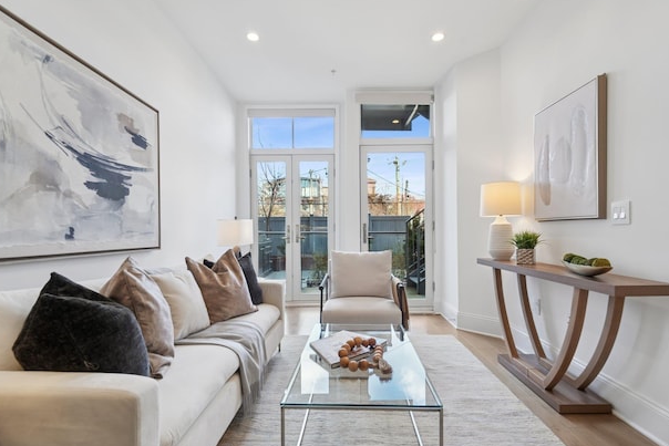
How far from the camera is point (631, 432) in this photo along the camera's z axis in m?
1.88

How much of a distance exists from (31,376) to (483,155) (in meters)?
3.90

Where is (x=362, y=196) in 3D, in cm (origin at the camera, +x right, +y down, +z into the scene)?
(39, -36, 484)

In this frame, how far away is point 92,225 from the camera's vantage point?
6.86 ft

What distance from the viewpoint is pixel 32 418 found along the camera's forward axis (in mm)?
1029

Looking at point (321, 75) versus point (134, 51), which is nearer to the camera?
point (134, 51)

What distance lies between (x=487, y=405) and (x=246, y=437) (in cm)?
146

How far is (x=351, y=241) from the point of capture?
15.6ft

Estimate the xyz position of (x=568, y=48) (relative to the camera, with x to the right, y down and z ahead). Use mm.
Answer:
(1731, -1290, 2581)

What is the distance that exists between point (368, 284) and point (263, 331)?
52.9 inches

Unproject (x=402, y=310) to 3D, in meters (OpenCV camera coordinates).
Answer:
(0.59, 0.75, 2.99)

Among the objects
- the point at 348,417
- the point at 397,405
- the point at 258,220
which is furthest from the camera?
the point at 258,220

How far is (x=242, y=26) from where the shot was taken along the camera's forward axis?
3.26 m

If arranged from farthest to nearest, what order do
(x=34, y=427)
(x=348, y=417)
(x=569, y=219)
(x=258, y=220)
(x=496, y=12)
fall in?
(x=258, y=220)
(x=496, y=12)
(x=569, y=219)
(x=348, y=417)
(x=34, y=427)

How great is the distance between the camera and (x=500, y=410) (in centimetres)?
211

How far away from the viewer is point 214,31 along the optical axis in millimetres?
3340

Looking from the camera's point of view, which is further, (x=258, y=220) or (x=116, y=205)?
(x=258, y=220)

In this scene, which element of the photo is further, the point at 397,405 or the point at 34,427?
the point at 397,405

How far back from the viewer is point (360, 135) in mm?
4855

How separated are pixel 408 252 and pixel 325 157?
1859 millimetres

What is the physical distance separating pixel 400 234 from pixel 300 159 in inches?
72.3

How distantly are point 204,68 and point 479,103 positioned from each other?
303cm

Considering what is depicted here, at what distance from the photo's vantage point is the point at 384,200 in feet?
16.0
